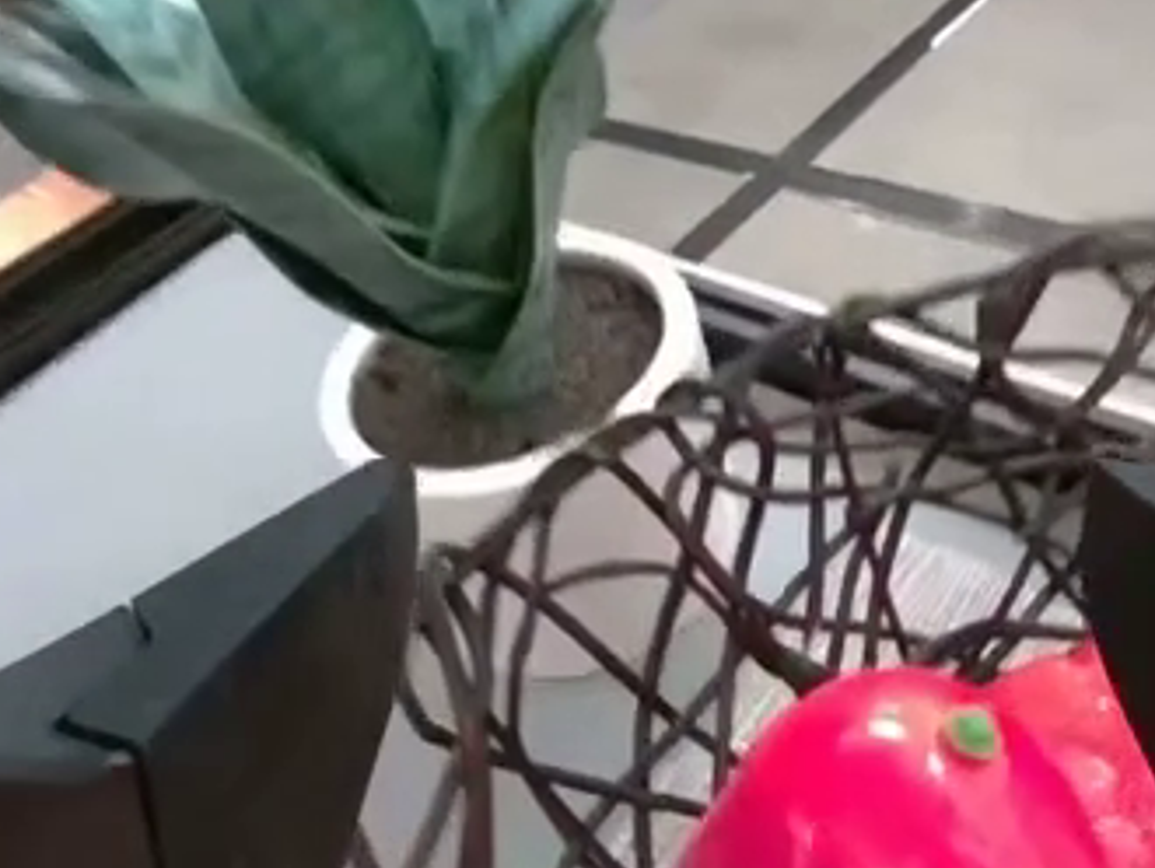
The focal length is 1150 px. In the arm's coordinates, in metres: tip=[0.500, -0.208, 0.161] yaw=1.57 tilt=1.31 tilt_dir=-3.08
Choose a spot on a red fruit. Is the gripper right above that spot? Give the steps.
Red fruit: pixel (894, 845)
Spot straight below the gripper: (830, 746)
Gap right in the image ~ 0.005 m
Gap up in the image ~ -0.012 m
Image right, in the arm's axes = (cos(yaw), sin(yaw)) = (cos(1.57), sin(1.57)) = (0.001, 1.000)
Image up, in the arm's axes = (-sin(yaw), cos(yaw)) = (-1.000, 0.001)
Move = gap right * image right + gap up * image up = 0.005 * (0.001, 1.000) + (-0.012) * (-1.000, 0.001) = (0.012, 0.005) m
Target = tip + move = (0.500, -0.208) + (0.012, 0.005) = (0.512, -0.203) m
Distance to move = sqrt(0.012**2 + 0.005**2) = 0.013 m
Lined up (within 0.02 m)? 0.013 < 0.02, so yes
